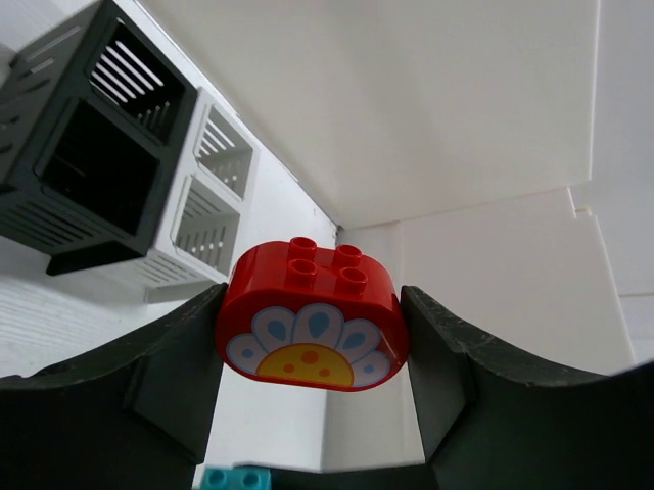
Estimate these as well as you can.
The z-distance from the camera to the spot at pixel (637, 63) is 63 centimeters.
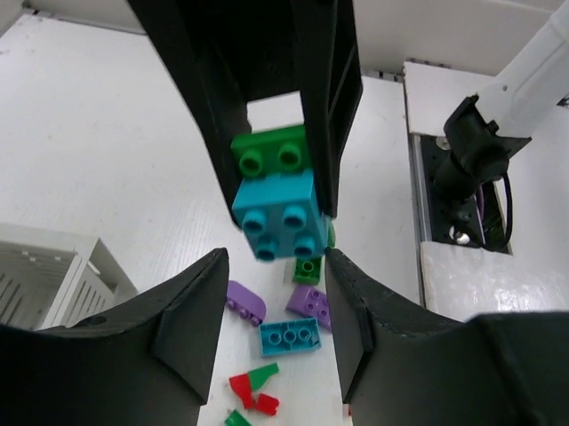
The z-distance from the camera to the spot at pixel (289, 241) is 14 centimeters.
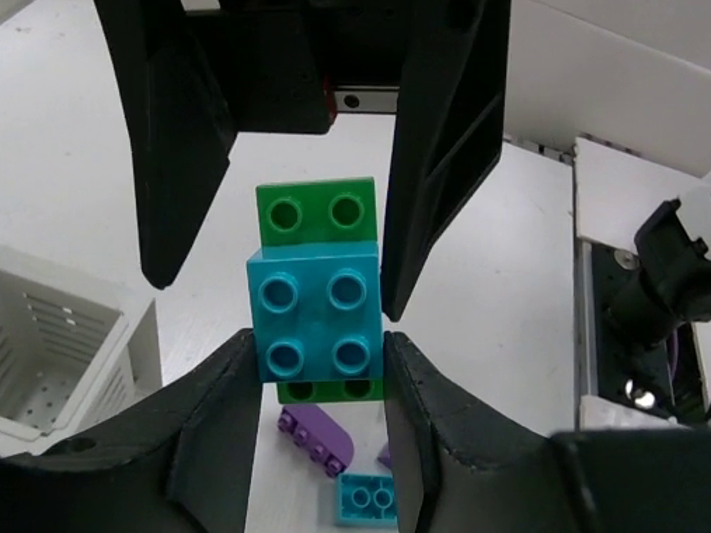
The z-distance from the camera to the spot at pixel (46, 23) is 64 centimeters.
